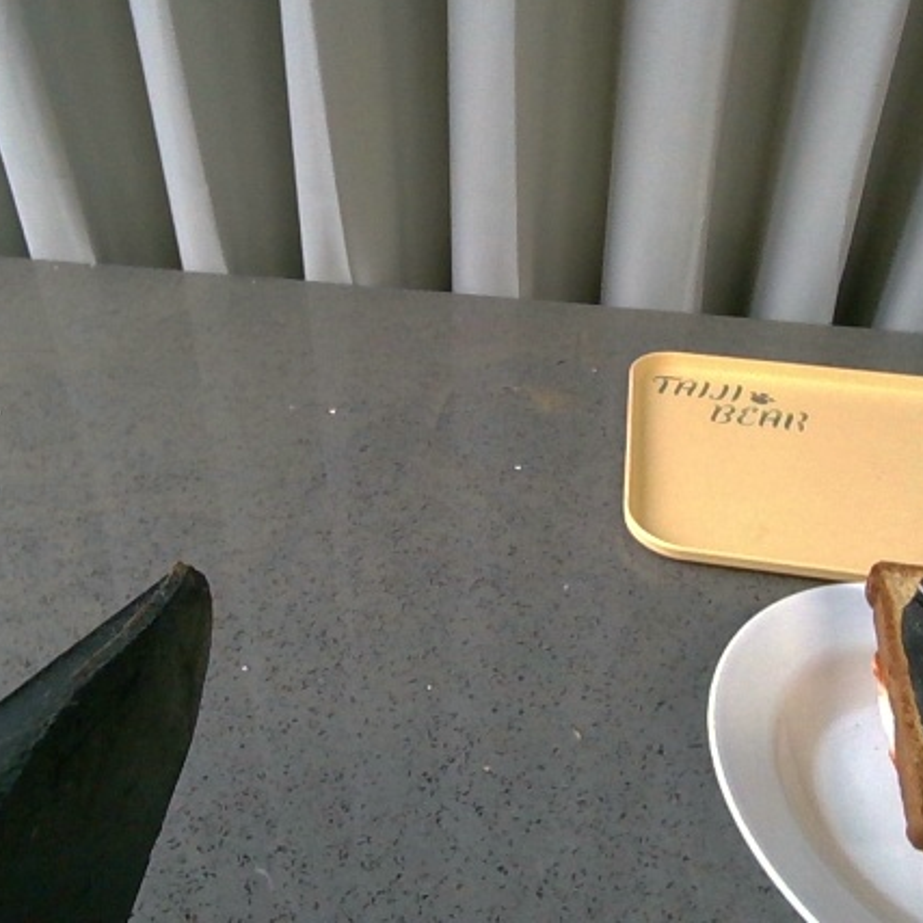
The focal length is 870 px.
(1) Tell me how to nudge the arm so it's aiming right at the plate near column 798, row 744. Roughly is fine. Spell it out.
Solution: Right thirteen centimetres / down twenty-three centimetres.
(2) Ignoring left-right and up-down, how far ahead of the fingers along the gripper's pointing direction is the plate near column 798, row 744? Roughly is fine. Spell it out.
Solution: Seventeen centimetres.
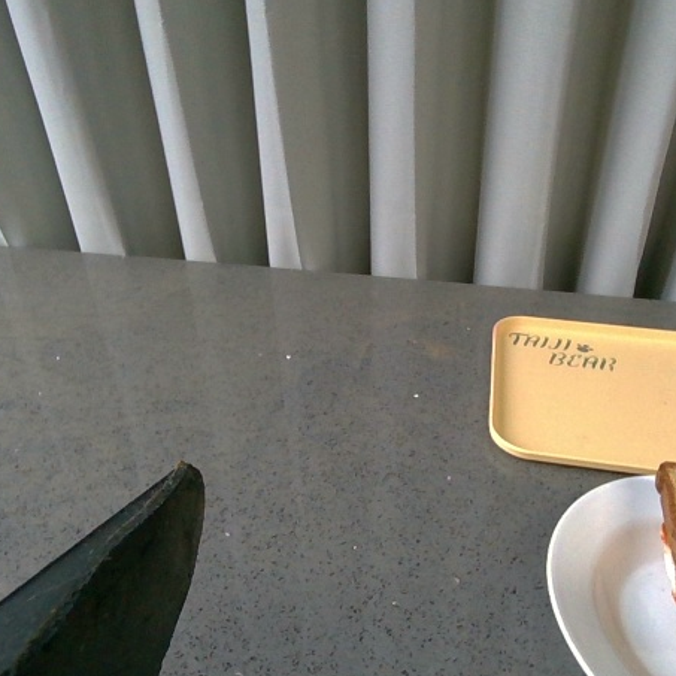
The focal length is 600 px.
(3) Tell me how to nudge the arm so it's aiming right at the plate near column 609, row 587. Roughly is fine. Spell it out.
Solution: Right thirteen centimetres / down twenty-three centimetres.
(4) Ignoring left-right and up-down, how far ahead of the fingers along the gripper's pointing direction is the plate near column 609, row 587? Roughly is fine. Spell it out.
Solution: Seventeen centimetres.
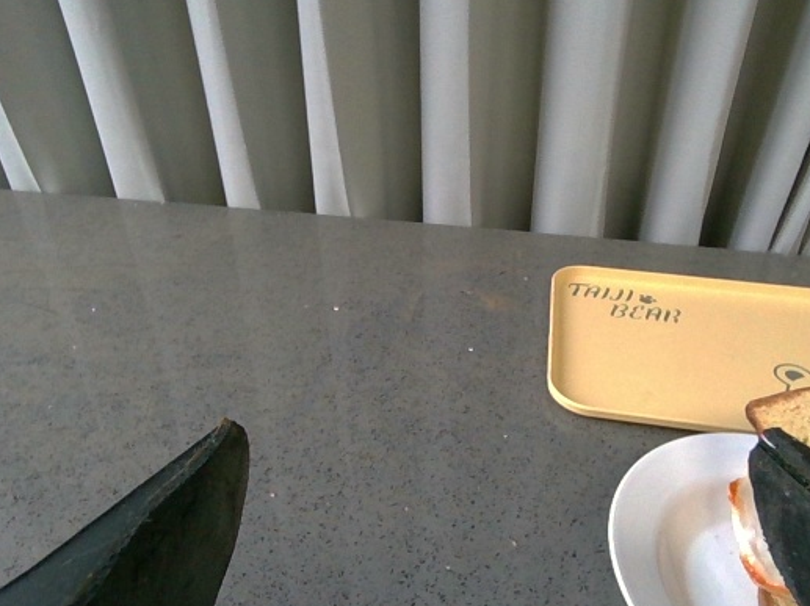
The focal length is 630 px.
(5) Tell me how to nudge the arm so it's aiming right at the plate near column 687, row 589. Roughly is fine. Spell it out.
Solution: Right thirteen centimetres / down twenty-four centimetres.
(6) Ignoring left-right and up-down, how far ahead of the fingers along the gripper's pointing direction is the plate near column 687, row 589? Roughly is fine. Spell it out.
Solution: Fourteen centimetres.
